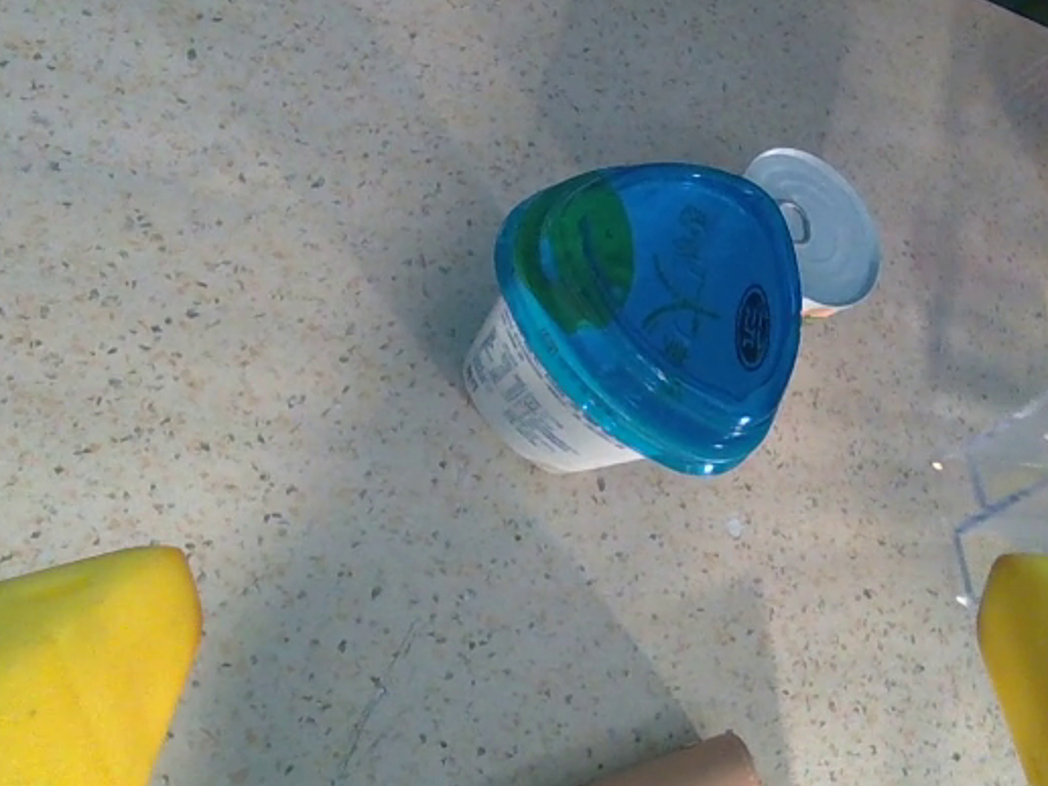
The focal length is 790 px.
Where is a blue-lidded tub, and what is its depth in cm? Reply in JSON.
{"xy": [640, 336], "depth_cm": 21.3}
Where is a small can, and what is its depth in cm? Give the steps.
Position in the image: (833, 232)
Edges: (789, 149), (852, 303)
Size in the image = sqrt((852 - 789)^2 + (303 - 149)^2) = 166 px
Physical size ≈ 7.3 cm
Depth = focal length * physical size / size in the image = 790 * 7.3 / 166 = 34.7 cm
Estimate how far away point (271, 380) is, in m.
0.273
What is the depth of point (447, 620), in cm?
26.7
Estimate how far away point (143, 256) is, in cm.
27.0
